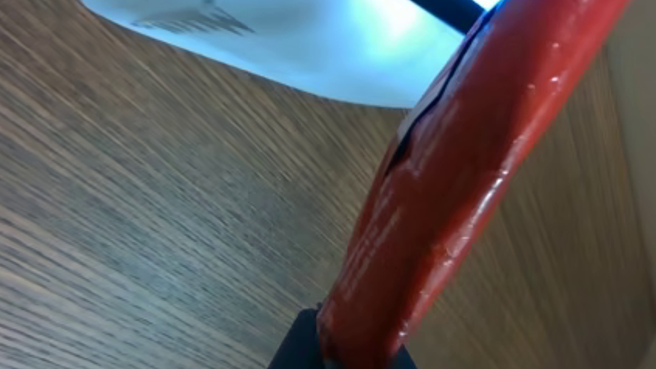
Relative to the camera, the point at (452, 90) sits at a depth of 6.3 cm.
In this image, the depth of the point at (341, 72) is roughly 11.5 cm.
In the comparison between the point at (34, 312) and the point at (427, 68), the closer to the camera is the point at (427, 68).
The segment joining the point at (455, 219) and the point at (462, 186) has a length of 0.5 cm.
